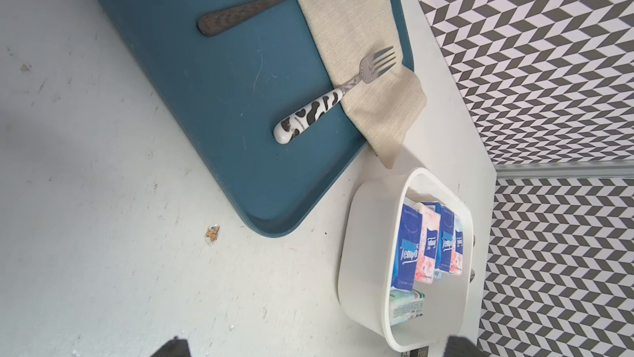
**The white storage box at (354, 267) won't move. To reach it, does the blue tray at (228, 96) go up or down in the image?**
Down

**In the camera view, which horizontal direction from the gripper is the blue tray at (228, 96) in?**
Left

**Relative to the gripper, is the white storage box at (354, 267) positioned on the left or the right in this image?**
Right

